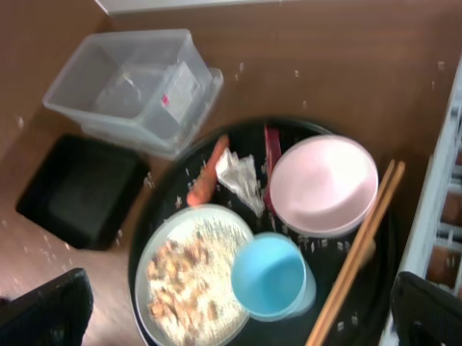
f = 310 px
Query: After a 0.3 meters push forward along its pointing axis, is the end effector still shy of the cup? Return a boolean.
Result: false
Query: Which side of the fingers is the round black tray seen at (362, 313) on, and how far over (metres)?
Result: 0.127 to the right
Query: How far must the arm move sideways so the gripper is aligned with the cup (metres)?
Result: 0.039 to the right
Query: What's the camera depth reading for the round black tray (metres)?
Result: 0.318
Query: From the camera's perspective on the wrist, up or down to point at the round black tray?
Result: down
